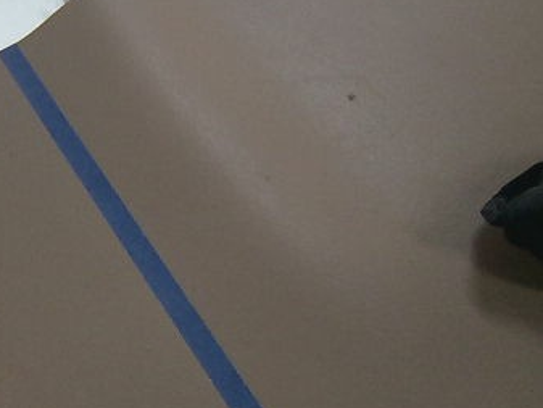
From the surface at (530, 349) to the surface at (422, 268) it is 5 cm.
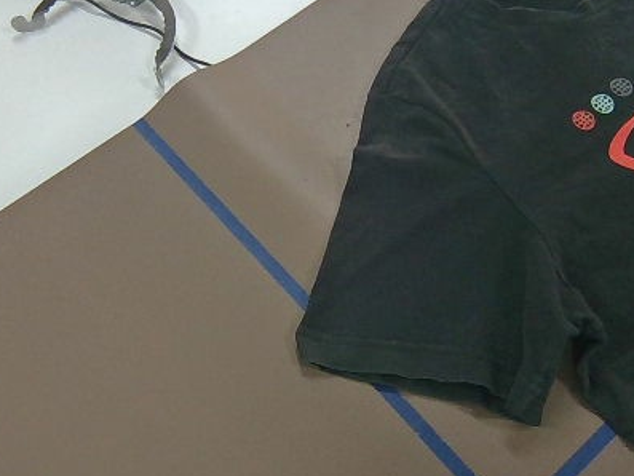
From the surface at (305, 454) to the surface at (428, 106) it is 28 cm.
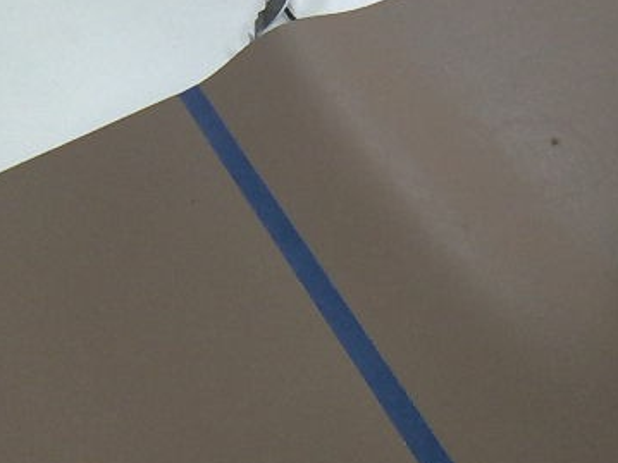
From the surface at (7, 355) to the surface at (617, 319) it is 23 cm.
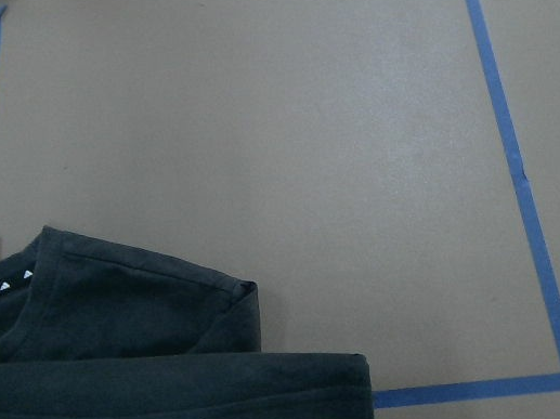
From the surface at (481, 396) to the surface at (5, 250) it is 33 cm.
